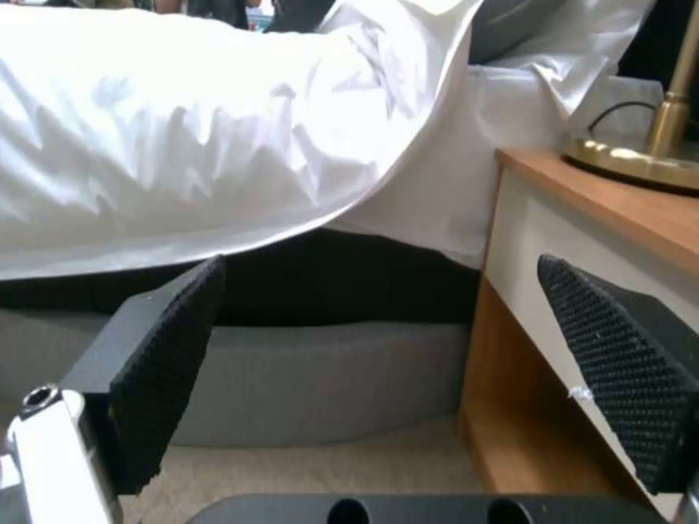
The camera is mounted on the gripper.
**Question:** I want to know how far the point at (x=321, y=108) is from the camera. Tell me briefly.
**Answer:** Looking through the camera, the point at (x=321, y=108) is about 49.0 cm away.

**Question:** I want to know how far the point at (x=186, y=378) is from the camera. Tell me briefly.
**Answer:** Looking through the camera, the point at (x=186, y=378) is about 9.6 cm away.

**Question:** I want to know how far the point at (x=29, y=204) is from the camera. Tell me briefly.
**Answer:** Looking through the camera, the point at (x=29, y=204) is about 49.5 cm away.

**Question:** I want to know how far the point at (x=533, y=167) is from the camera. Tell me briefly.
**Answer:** Looking through the camera, the point at (x=533, y=167) is about 49.9 cm away.

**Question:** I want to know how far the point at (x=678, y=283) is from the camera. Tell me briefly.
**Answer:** Looking through the camera, the point at (x=678, y=283) is about 31.1 cm away.

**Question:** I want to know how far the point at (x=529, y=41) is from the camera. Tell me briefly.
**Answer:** Looking through the camera, the point at (x=529, y=41) is about 59.5 cm away.

